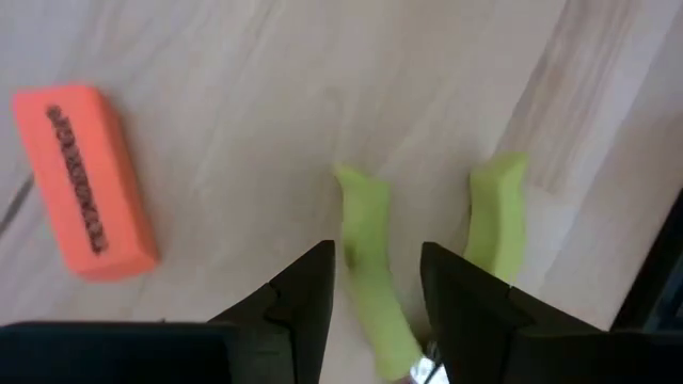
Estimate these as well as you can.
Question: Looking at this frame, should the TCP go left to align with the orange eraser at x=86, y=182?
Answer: yes

